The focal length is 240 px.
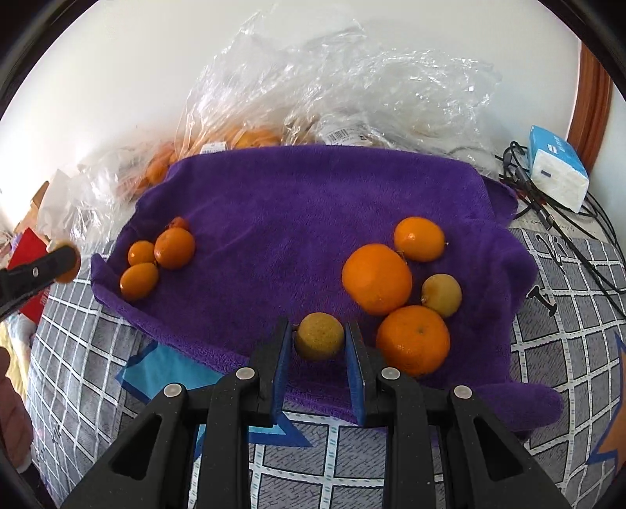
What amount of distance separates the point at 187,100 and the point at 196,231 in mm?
230

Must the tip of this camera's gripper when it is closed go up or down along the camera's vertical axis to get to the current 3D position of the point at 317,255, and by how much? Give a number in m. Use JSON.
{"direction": "up", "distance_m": 0.045}

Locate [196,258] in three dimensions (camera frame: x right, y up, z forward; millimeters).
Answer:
(-108, 8, 198)

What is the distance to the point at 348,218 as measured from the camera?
0.647 ft

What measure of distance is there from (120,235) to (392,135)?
0.30m

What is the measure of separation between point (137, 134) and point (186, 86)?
0.567 ft

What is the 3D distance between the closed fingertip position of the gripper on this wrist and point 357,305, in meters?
0.04

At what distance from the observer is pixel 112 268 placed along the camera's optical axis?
173 millimetres

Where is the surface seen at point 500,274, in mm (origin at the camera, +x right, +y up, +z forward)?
(108, -4, 113)

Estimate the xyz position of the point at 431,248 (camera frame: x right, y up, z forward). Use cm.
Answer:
(7.5, 1.2, 14.6)

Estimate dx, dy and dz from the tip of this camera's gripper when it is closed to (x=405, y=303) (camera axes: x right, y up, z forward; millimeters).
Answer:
(53, 14, 13)

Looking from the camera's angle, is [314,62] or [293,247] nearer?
[293,247]

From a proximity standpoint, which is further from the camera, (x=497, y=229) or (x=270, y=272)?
(x=270, y=272)

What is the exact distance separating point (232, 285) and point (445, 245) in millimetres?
165

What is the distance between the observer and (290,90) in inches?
10.13

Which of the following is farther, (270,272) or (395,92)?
(395,92)

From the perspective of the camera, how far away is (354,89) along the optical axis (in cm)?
23.2

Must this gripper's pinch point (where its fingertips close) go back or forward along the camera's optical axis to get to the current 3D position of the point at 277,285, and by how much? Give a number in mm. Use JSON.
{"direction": "forward", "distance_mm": 40}

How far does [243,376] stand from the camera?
75 millimetres

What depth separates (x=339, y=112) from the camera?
0.775 feet

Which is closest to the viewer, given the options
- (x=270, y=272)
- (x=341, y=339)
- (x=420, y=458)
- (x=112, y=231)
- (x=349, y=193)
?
(x=420, y=458)

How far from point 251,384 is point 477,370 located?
113 mm

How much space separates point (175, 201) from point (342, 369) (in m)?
0.25

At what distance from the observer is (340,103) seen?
242 mm

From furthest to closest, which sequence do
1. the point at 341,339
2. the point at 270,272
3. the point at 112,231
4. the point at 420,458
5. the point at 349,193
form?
the point at 112,231, the point at 349,193, the point at 270,272, the point at 341,339, the point at 420,458

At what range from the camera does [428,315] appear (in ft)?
0.37

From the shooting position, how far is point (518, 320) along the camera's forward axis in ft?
0.41
